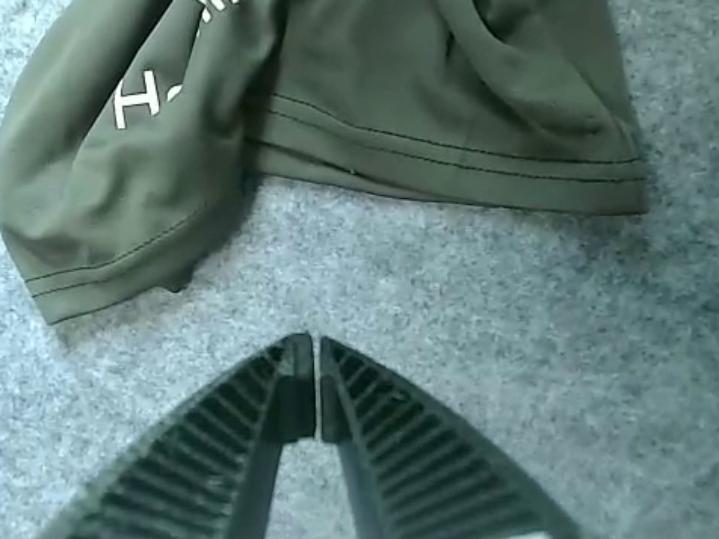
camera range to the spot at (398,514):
0.09 meters
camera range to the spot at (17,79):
0.27 meters
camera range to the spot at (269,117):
0.24 meters
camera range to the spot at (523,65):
0.22 meters
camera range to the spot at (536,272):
0.24 meters
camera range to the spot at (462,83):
0.23 meters
